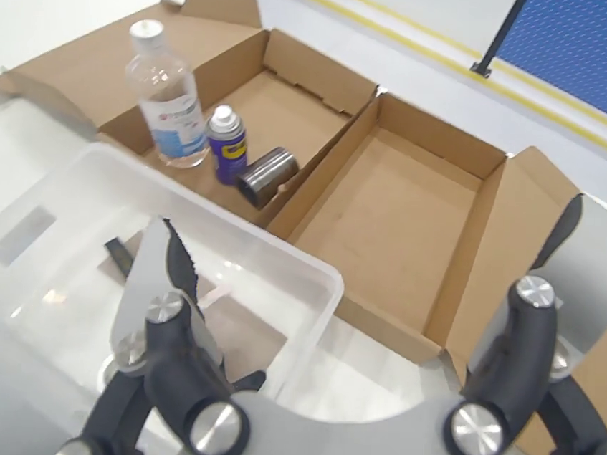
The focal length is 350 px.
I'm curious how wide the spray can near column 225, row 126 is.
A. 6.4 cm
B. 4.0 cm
B.
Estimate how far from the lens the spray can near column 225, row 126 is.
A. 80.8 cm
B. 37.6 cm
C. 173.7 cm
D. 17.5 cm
B.
